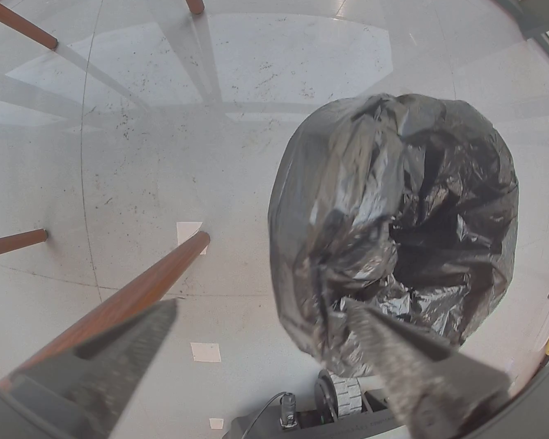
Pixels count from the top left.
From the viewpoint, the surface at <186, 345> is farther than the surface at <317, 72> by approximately 6 cm.
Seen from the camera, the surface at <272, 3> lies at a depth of 28 cm.
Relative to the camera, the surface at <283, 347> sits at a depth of 42 cm.
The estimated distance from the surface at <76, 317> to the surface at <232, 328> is 36 cm.
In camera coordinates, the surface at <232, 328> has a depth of 39 cm.
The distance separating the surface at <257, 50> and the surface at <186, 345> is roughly 58 cm.
